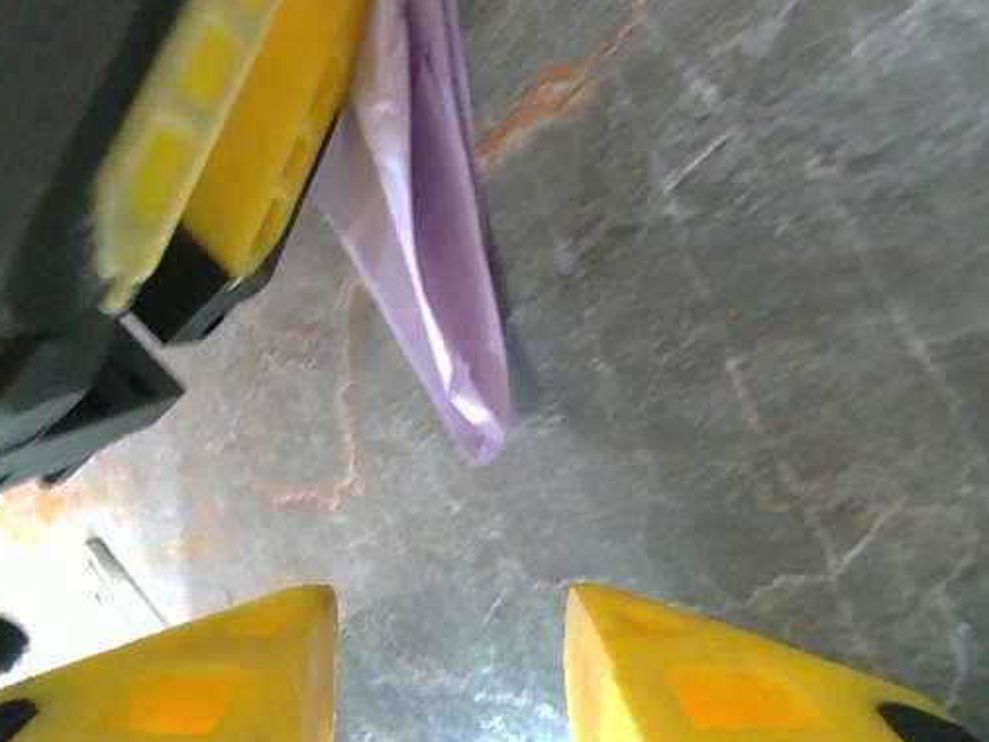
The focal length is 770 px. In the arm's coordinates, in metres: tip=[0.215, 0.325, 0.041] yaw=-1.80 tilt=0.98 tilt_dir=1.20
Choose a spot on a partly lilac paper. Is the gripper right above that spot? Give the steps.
Partly lilac paper: at (397, 193)
Spot straight below the gripper: (603, 553)
Offset right in the picture ≈ -0.044 m
Offset up in the picture ≈ 0.044 m
Picture right, in the arm's axes = (cos(yaw), sin(yaw)) = (cos(-1.80), sin(-1.80)) = (-0.227, -0.974)
Picture up, in the arm's axes = (-sin(yaw), cos(yaw)) = (0.974, -0.227)
Move = offset right × picture right + offset up × picture up = -0.044 × (-0.227, -0.974) + 0.044 × (0.974, -0.227) = (0.053, 0.033) m
New position = tip + move = (0.215, 0.325) + (0.053, 0.033) = (0.268, 0.358) m
Length of the move = √(0.053² + 0.033²) = 0.062 m
Lined up (within 0.02 m)? 0.062 ≥ 0.02, so no
